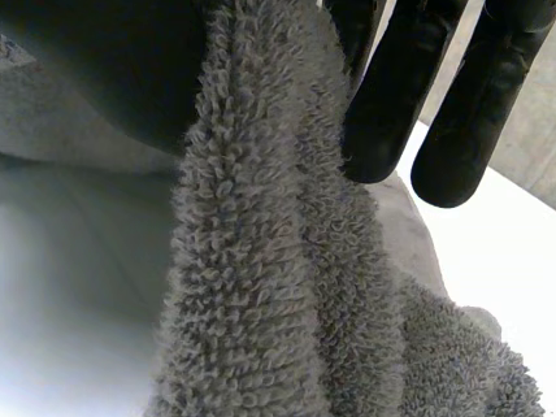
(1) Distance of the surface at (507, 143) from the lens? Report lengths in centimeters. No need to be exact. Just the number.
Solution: 66
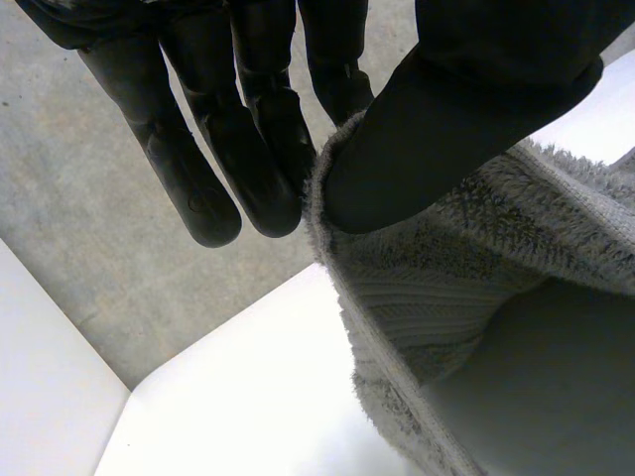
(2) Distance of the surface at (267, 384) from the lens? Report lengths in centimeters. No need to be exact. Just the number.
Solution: 46
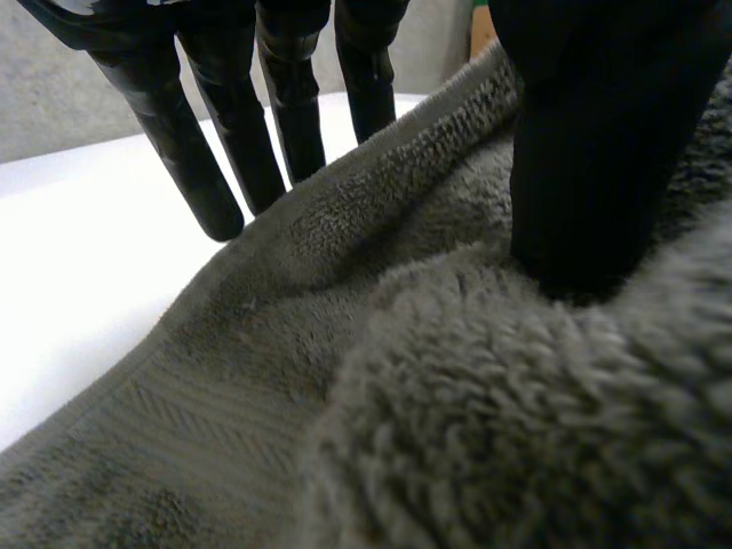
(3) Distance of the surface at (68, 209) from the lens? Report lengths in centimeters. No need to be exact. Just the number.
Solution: 39
